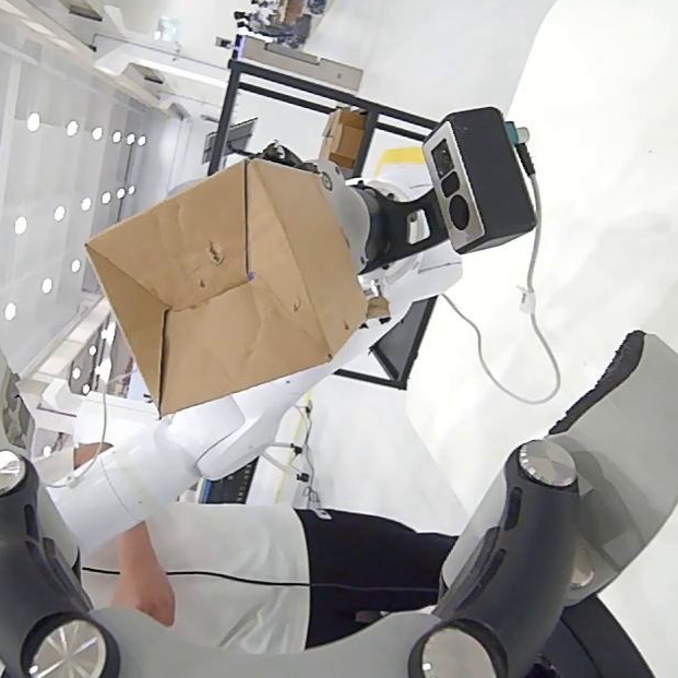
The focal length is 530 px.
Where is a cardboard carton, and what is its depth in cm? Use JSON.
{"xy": [232, 286], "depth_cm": 20.8}
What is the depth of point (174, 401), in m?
0.217
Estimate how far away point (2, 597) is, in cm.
7.0
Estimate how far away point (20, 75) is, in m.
4.845
